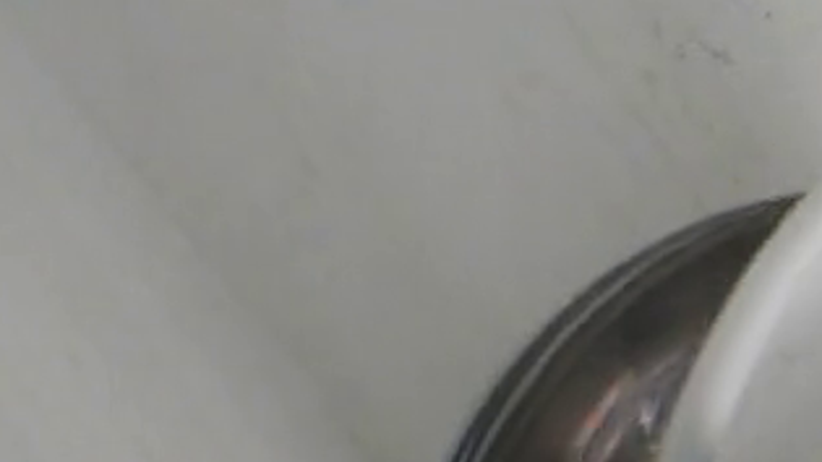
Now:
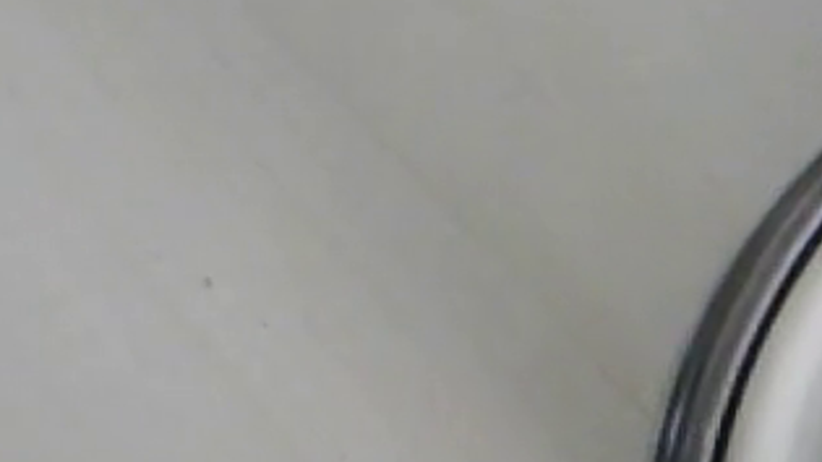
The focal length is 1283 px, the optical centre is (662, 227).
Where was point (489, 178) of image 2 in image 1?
[264, 258]
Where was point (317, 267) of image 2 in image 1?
[91, 322]
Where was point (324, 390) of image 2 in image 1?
[84, 435]
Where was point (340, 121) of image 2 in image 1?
[131, 191]
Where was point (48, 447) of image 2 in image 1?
out of view
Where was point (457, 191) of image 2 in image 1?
[234, 266]
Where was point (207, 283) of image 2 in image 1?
out of view
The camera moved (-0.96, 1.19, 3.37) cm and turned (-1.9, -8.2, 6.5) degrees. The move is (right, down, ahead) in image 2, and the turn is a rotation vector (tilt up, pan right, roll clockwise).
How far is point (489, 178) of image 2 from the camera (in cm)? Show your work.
Same point in image 1: (264, 258)
Lens distortion: small
Without the rotation = (264, 258) rotated by (1.9, 8.2, -6.5) degrees = (461, 248)
Shift in y = 248 - 178 = 70 px
Pixels from centre = 248 - 227 = 21 px
Depth = (focal length * move down - pixels from centre * move ahead) / shift = (1283 * 1.19 - 21 * 3.37) / 70 = (1526.77 - 70.77) / 70 = 1456 / 70 = 20.8 cm
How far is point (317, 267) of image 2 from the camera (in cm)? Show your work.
Same point in image 1: (91, 322)
Lens distortion: small
Without the rotation = (91, 322) rotated by (1.9, 8.2, -6.5) degrees = (311, 326)
Shift in y = 326 - 267 = 59 px
Pixels from centre = 326 - 227 = 99 px
Depth = (focal length * move down - pixels from centre * move ahead) / shift = (1283 * 1.19 - 99 * 3.37) / 59 = (1526.77 - 333.63) / 59 = 1193.14 / 59 = 20.2 cm
